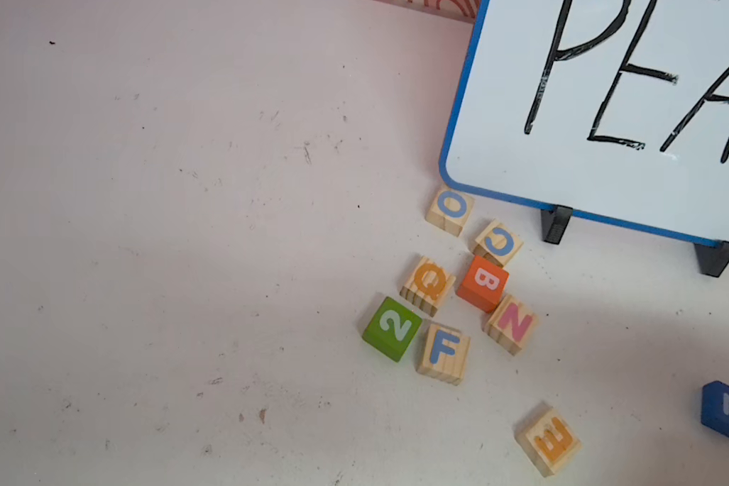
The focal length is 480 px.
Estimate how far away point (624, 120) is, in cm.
35.5
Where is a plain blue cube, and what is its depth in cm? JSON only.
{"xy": [725, 400], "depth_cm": 35.1}
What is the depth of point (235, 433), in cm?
28.4
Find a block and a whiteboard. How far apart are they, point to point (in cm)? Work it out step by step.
Block: at (393, 326), depth ~ 31.9 cm
Whiteboard: at (705, 16), depth ~ 31.8 cm
Gap across the image ~ 28.4 cm
Depth gap = 31.9 - 31.8 = 0.1 cm
Total distance = sqrt(gap across the image**2 + depth gap**2) = sqrt(28.4**2 + 0.1**2) = 28.4 cm
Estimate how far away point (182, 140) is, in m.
0.368
